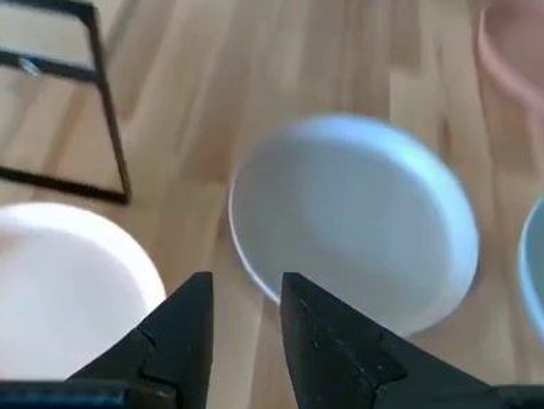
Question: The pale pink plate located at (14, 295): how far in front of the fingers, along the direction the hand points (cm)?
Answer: In the gripper's forward direction, the gap from the tips to the pale pink plate located at (14, 295) measures 17.6 cm.

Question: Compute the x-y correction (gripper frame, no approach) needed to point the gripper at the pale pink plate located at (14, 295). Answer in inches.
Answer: To center the pale pink plate located at (14, 295) on the tool axis, the gripper moves 5.8 in left and 4.1 in down.

